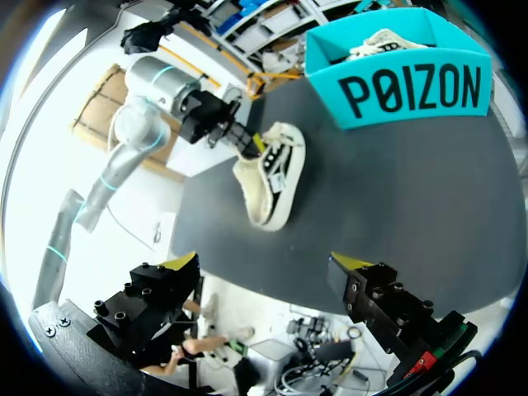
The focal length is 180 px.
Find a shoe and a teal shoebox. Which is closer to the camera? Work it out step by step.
Shoe: pixel (268, 177), depth ~ 32.1 cm
Teal shoebox: pixel (369, 90), depth ~ 21.6 cm
Compare the depths: 21.6 < 32.1
Closer: teal shoebox
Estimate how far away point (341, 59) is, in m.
0.371
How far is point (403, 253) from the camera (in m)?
0.189
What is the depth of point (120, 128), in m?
0.252
